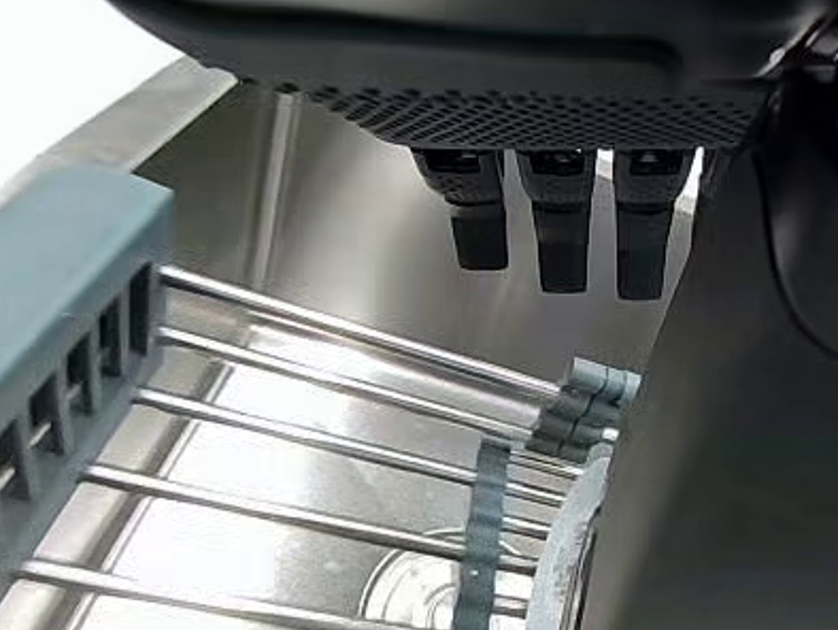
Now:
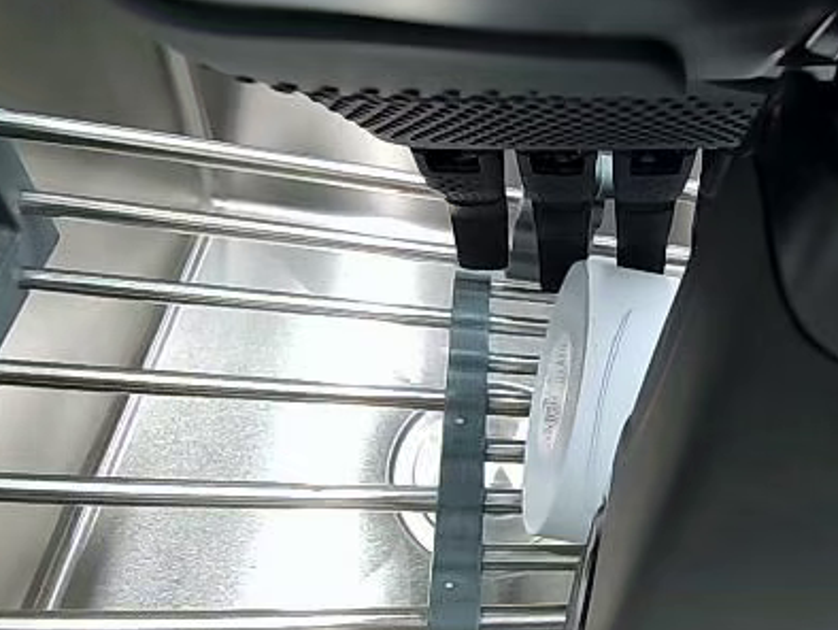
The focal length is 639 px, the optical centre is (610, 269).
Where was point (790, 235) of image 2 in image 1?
on the gripper
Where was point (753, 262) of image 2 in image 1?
on the gripper
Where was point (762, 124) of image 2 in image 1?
on the gripper
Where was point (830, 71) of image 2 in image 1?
on the gripper
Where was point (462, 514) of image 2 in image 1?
out of view
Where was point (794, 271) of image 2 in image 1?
on the gripper
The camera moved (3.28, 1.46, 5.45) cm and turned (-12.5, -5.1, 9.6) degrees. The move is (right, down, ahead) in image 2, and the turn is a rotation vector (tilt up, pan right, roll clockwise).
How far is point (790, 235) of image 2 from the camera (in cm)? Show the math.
Same point in image 1: it moves with the camera, so can't triangulate
Estimated depth ~ 5.8 cm
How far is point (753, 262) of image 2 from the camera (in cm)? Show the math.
Same point in image 1: it moves with the camera, so can't triangulate
Estimated depth ~ 6.1 cm
